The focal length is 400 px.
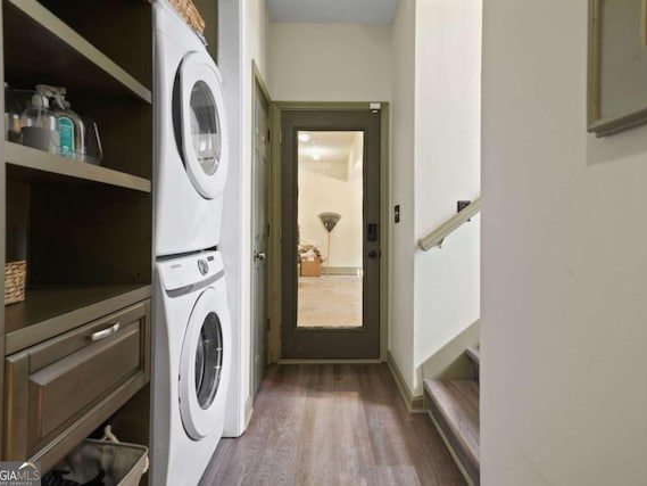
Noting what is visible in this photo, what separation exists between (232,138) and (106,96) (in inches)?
34.2

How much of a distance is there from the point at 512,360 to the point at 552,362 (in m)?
0.20

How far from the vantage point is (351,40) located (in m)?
3.18

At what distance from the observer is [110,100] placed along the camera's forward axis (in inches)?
48.5

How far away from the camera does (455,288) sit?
236 cm

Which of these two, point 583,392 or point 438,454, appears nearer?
point 583,392

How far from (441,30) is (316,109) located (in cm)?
121

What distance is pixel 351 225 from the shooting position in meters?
3.31

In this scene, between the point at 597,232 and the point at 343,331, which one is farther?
the point at 343,331

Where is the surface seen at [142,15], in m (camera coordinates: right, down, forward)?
(-0.54, -0.68, 1.20)

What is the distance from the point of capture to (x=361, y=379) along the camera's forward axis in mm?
2926

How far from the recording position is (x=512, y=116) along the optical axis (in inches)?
43.0

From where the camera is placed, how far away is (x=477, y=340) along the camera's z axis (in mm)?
2373

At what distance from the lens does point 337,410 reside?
242 centimetres

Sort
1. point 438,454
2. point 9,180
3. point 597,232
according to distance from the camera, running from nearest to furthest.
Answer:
1. point 597,232
2. point 9,180
3. point 438,454

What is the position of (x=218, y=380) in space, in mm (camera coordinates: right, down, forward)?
(-456, 600, 1736)

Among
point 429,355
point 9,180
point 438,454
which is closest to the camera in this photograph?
point 9,180

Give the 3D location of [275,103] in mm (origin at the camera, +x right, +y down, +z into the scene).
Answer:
(-382, -1122, 3181)

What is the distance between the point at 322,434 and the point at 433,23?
2416 millimetres

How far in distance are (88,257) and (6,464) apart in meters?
0.66

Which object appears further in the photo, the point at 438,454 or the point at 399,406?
the point at 399,406

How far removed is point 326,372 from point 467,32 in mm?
2513

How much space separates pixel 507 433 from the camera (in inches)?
43.9
